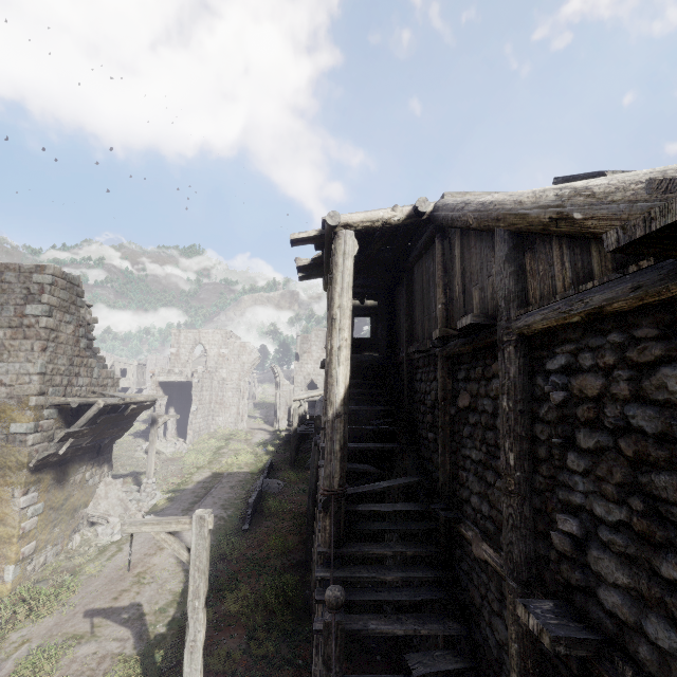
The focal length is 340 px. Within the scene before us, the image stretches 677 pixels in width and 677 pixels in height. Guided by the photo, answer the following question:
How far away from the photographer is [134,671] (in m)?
8.33

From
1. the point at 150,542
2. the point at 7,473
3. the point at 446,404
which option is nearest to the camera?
the point at 446,404

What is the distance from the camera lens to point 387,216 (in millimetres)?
7055

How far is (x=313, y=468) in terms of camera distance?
1336 cm

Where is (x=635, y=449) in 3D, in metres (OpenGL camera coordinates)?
(2.22, -0.83, -2.54)

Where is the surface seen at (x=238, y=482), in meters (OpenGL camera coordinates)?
(-6.24, -9.02, -21.14)

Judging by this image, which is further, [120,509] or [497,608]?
[120,509]

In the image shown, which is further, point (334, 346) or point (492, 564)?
point (334, 346)

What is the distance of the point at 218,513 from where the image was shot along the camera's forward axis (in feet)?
55.4

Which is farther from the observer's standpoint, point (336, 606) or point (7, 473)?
point (7, 473)

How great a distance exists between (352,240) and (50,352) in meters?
12.8

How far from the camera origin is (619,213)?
2.63m

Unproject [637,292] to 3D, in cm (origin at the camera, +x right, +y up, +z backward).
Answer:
(220, 34, -249)

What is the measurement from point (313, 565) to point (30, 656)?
738 centimetres

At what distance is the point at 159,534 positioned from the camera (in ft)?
20.3

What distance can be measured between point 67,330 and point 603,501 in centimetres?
1709

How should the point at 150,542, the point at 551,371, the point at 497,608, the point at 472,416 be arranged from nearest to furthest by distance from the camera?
the point at 551,371 → the point at 497,608 → the point at 472,416 → the point at 150,542

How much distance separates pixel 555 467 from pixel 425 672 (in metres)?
3.68

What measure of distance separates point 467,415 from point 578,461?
8.21 ft

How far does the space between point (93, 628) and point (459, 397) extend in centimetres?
1223

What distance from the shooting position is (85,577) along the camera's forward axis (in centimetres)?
1203

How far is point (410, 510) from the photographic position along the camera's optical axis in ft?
21.6

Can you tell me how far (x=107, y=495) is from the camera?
53.3 ft
